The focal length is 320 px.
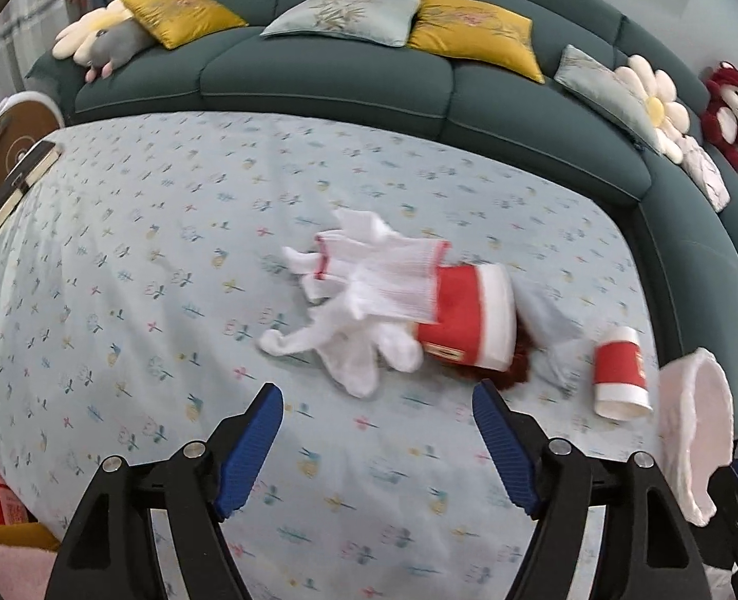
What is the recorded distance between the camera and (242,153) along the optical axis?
13.30 inches

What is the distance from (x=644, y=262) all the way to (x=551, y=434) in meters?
0.83

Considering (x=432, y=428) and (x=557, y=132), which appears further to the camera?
(x=557, y=132)

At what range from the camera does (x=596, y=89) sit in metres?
0.62

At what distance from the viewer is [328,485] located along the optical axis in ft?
0.62

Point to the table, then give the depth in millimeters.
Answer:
[117,253], 253 millimeters

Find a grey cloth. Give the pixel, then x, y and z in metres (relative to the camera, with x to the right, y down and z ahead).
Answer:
(549, 320), at (0.146, 0.016, 0.227)

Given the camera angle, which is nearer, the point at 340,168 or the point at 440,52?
the point at 340,168

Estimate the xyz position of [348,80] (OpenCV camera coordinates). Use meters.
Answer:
(-0.053, -0.535, 0.638)

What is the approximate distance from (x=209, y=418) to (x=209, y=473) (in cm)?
15.9

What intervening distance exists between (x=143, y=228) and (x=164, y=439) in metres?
0.22

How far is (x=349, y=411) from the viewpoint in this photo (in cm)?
21.8

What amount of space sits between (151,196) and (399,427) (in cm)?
35.8

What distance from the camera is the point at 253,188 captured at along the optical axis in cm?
31.0

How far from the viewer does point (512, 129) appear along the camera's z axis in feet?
2.15

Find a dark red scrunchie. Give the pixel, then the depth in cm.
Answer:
(516, 371), 22.3 cm

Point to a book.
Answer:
(22, 182)

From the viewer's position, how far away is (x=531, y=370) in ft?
0.81

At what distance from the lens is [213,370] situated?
0.22 m

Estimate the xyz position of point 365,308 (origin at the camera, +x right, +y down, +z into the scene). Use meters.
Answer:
(-0.002, 0.006, 0.202)

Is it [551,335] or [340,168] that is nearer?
[551,335]
